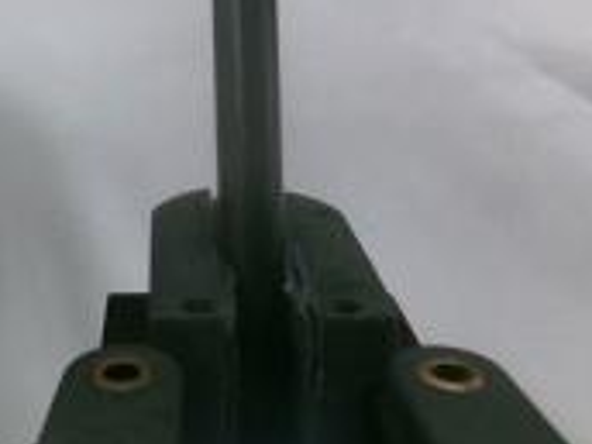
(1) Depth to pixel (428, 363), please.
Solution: 2.9 inches
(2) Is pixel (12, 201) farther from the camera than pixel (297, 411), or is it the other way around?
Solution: pixel (12, 201)
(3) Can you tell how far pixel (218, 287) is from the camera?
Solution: 3.2 inches
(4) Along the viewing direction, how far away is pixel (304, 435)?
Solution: 3.2 inches
